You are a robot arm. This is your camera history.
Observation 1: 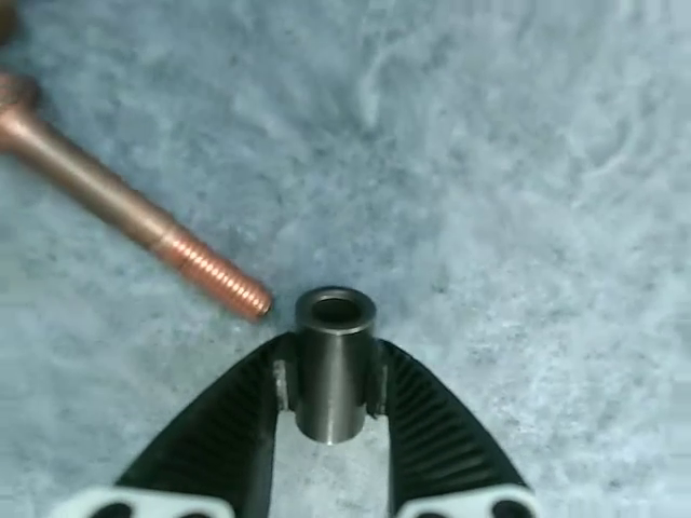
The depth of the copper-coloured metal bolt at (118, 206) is 10.5 cm.
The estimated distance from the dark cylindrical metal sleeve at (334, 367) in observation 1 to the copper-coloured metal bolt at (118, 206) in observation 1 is 5.9 cm.
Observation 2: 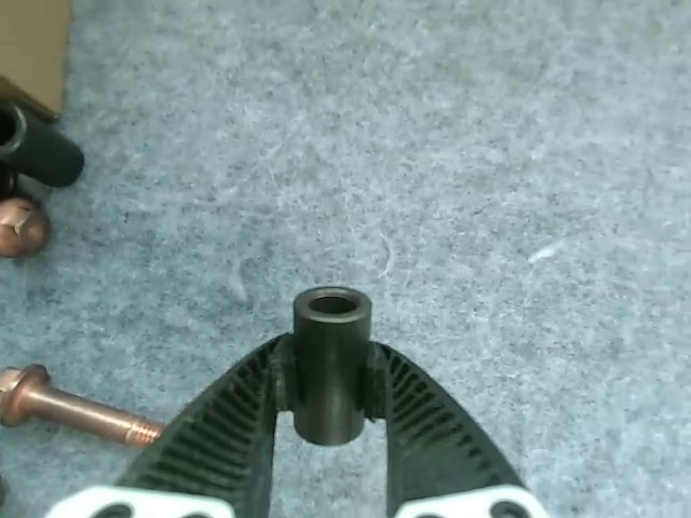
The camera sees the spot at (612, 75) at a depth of 18.0 cm.
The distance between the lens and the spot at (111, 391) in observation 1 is 13.7 cm.
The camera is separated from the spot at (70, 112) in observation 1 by 10.3 cm.
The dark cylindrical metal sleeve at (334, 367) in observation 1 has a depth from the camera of 10.9 cm.
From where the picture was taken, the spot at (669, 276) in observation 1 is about 11.5 cm away.
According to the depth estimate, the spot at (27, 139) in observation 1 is 9.7 cm from the camera.
